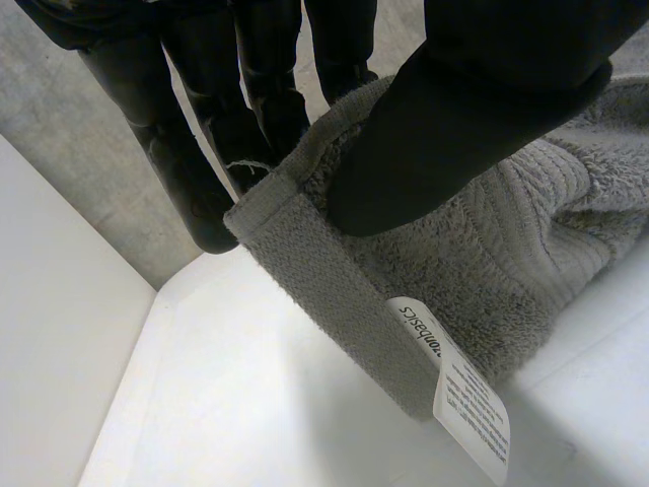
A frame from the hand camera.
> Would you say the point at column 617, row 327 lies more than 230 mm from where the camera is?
nope
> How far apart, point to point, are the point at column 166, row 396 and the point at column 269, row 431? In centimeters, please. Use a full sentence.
The point at column 166, row 396 and the point at column 269, row 431 sit about 15.7 cm from each other.
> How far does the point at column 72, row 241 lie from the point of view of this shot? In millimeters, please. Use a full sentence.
From the lens, the point at column 72, row 241 is about 538 mm away.
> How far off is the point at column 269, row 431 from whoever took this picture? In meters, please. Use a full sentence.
The camera sees the point at column 269, row 431 at a depth of 0.229 m.
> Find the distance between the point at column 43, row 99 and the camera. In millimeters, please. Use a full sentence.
The camera sees the point at column 43, row 99 at a depth of 550 mm.
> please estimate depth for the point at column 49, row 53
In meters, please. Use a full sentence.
From the lens, the point at column 49, row 53 is about 0.534 m away.
